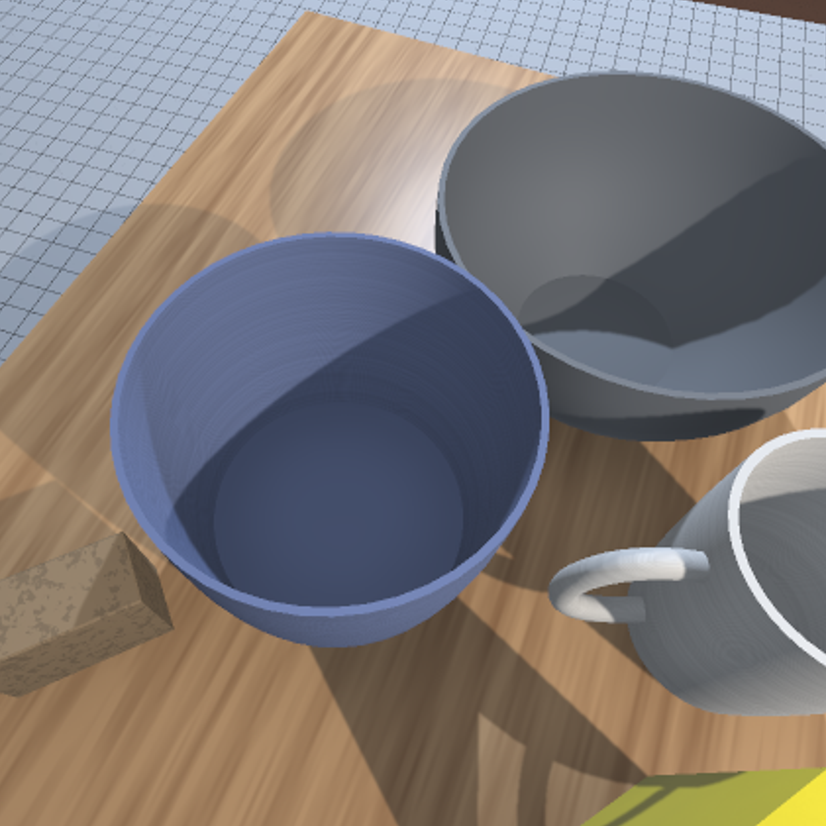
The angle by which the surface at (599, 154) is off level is 69°.
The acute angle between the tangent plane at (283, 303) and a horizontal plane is 87°.
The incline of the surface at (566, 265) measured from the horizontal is 35°.
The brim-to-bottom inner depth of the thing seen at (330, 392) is 10.7 cm.
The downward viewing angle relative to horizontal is 61°.
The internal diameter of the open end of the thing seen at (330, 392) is 13.5 cm.
